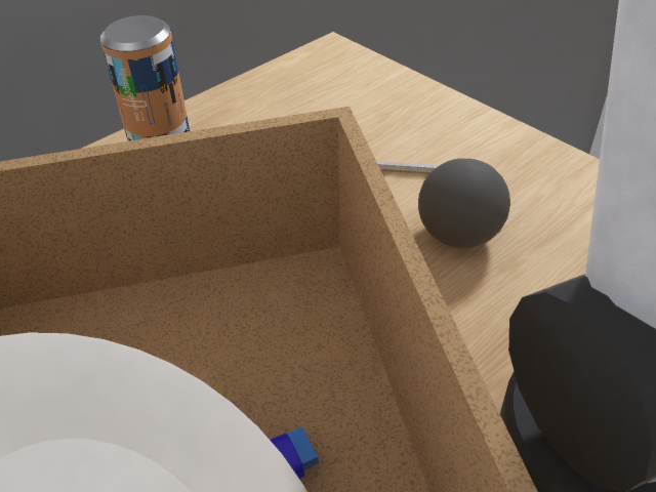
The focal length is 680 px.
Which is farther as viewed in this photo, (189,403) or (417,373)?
(417,373)

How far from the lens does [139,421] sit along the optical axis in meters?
0.32

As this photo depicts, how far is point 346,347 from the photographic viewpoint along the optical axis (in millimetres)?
456

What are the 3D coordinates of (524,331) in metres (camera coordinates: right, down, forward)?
(0.098, 0.043, 0.346)

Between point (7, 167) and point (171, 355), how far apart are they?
0.518 ft

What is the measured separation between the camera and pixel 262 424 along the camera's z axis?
1.362 ft

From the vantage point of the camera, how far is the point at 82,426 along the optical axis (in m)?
0.30

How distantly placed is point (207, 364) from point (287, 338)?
0.06 m

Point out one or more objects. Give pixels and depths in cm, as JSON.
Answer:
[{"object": "ball", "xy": [463, 203], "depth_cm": 48.0}, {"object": "can", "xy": [145, 77], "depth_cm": 51.3}]

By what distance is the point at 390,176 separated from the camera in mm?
591

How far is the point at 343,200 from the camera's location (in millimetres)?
476

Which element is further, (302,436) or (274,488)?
(302,436)

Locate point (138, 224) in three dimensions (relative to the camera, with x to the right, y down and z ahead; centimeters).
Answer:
(-13.0, -1.4, 46.5)

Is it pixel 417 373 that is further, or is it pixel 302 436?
pixel 302 436

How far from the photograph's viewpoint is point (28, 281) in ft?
1.56

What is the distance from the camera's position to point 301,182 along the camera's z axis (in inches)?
18.69

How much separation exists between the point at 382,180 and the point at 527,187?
22.5 centimetres

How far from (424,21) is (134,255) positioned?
2.57 m
